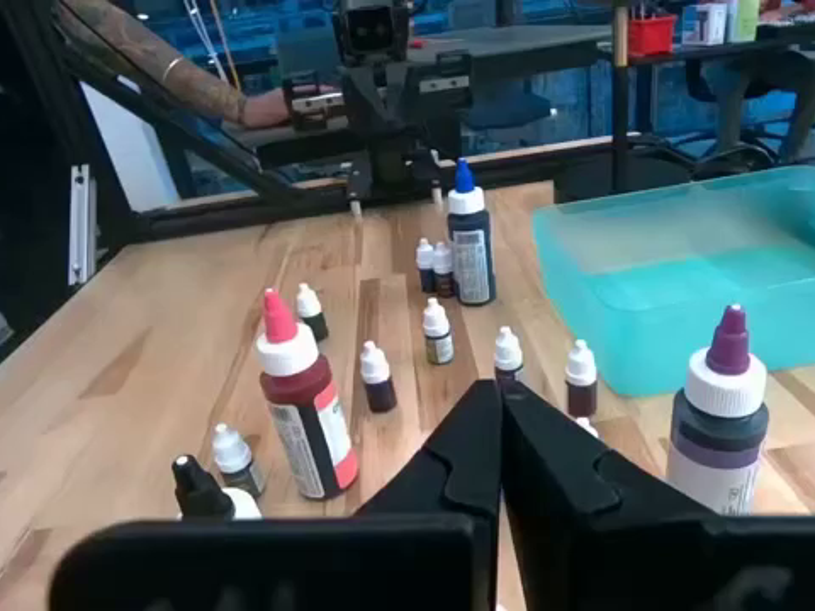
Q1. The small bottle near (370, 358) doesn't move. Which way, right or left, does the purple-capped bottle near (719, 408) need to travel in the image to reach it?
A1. Left

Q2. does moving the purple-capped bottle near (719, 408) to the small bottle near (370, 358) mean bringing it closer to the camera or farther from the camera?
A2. Farther

